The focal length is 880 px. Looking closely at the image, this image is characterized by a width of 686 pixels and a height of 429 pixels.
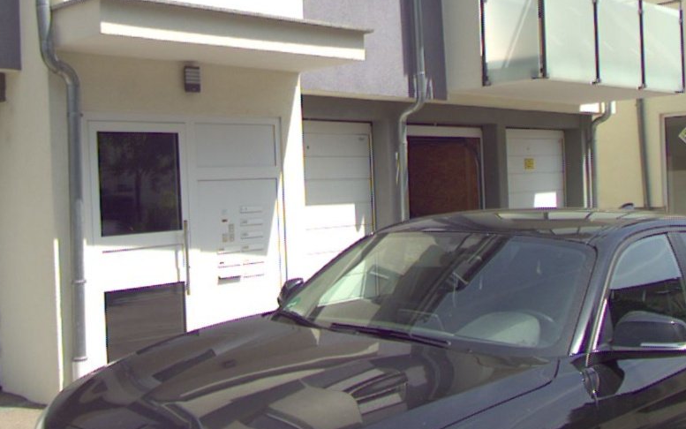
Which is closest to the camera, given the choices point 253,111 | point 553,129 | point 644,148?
point 253,111

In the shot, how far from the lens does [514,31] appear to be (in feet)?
34.0

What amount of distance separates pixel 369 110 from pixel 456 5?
5.68ft

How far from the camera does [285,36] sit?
7.09 m

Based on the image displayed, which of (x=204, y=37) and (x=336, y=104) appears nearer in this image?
(x=204, y=37)

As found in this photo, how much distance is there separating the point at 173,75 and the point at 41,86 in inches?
48.5

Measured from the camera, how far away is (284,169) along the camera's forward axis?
816cm

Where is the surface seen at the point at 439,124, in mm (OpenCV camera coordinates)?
(1220, -1137, 11747)

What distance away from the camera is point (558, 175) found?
14.4 meters

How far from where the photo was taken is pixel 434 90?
1070 cm

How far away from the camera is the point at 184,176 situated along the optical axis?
23.8 feet

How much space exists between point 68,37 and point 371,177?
5.25 metres

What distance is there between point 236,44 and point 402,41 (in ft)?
12.5

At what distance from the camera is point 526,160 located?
1353cm

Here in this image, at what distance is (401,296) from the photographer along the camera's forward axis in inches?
186

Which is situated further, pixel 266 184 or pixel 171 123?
pixel 266 184

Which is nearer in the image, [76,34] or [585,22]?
[76,34]

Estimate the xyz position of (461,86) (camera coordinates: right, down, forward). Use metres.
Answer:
(1.39, -1.47, 10.86)

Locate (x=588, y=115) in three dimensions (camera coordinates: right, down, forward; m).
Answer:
(3.75, -1.50, 14.44)

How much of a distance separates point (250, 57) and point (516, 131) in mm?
6736

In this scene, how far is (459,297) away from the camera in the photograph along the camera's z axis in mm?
4465

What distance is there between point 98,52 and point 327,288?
336cm

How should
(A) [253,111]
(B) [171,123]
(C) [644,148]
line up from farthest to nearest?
(C) [644,148] → (A) [253,111] → (B) [171,123]
